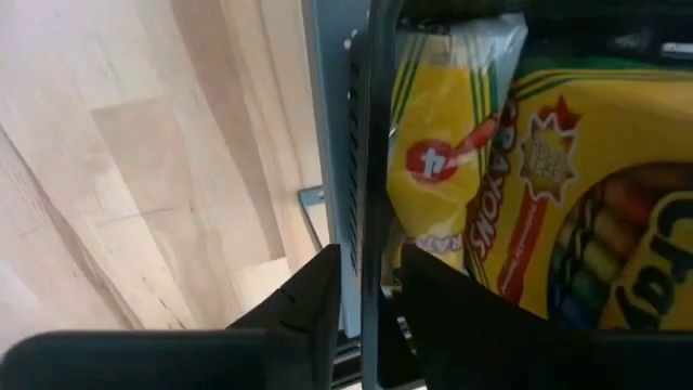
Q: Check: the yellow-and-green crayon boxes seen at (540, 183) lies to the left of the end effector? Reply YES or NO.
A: NO
